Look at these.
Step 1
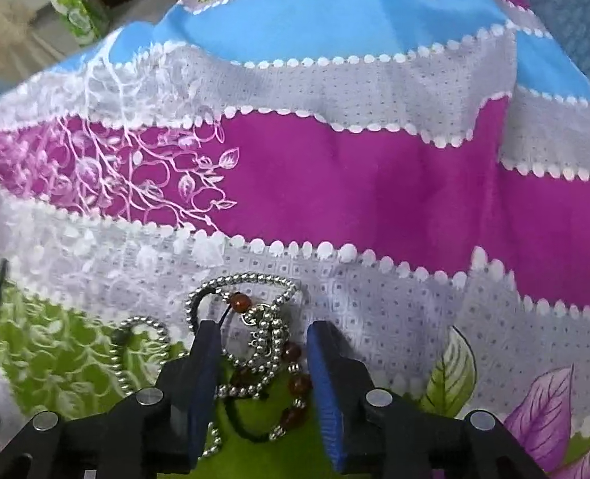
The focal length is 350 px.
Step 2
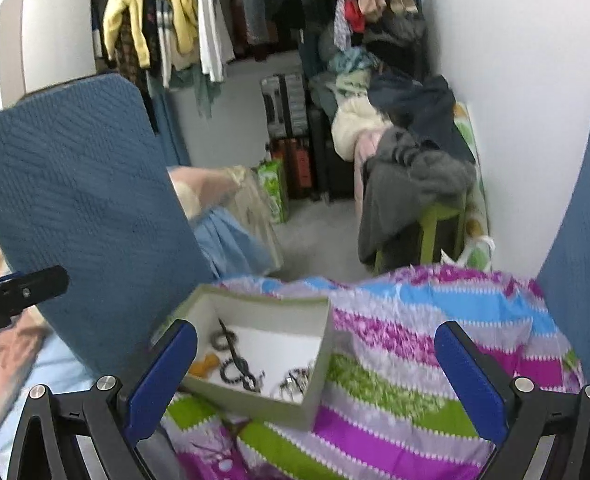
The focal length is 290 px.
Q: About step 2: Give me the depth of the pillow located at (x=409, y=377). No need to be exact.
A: 38 centimetres
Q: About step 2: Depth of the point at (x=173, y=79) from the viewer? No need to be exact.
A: 162 centimetres
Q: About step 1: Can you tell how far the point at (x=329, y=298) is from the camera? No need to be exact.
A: 12 centimetres
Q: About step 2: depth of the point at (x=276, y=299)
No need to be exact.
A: 44 centimetres
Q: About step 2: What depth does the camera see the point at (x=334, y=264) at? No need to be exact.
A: 131 centimetres
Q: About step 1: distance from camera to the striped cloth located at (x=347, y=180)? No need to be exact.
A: 14 centimetres
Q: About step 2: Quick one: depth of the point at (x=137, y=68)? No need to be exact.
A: 117 centimetres
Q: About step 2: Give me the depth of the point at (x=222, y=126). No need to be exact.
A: 227 centimetres
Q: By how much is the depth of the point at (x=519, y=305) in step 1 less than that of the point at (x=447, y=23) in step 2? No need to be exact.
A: 78 centimetres
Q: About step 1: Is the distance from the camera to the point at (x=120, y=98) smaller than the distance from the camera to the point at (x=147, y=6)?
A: Yes
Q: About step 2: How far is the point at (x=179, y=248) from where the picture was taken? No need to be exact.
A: 52 centimetres
